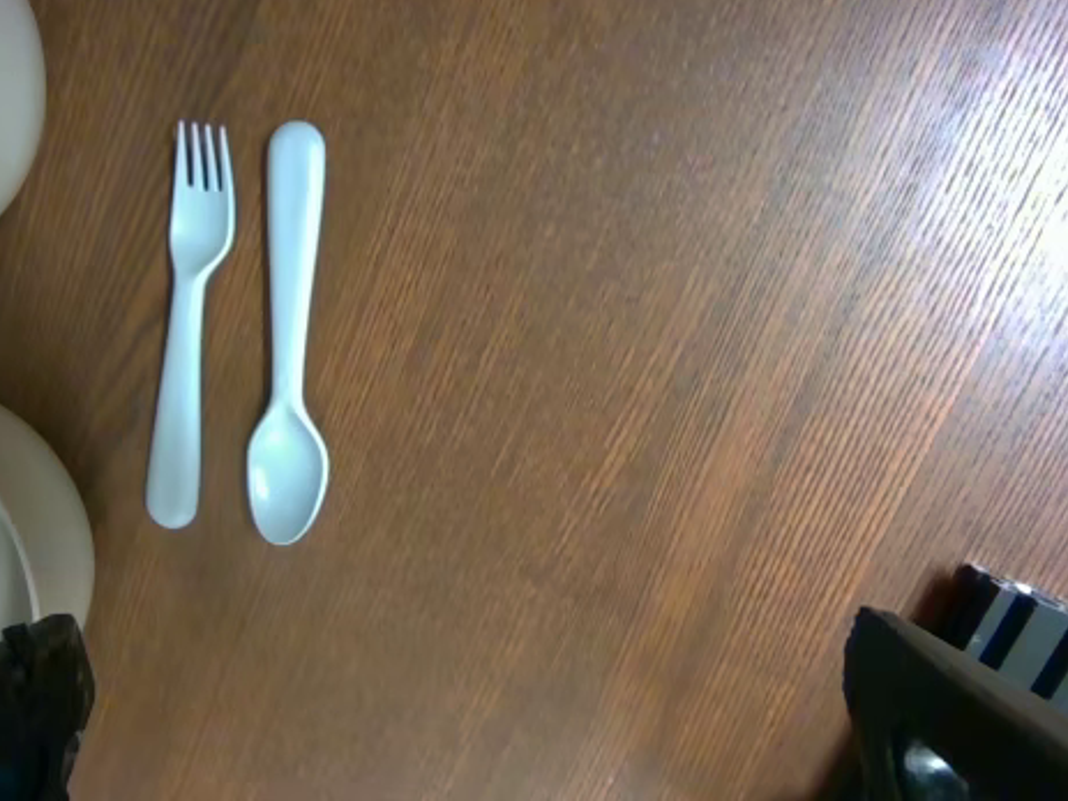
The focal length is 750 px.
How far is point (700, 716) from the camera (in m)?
0.299
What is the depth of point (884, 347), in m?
0.268
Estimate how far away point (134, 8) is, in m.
0.284
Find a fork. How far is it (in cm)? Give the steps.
Location: (201, 231)
Edges: (175, 528), (210, 128)
Apparent span = sqrt((210 - 175)**2 + (528 - 128)**2) = 402 px
True span ~ 16.1 cm
Depth = focal length * true span / apparent span = 750 * 16.1 / 402 = 30.0 cm
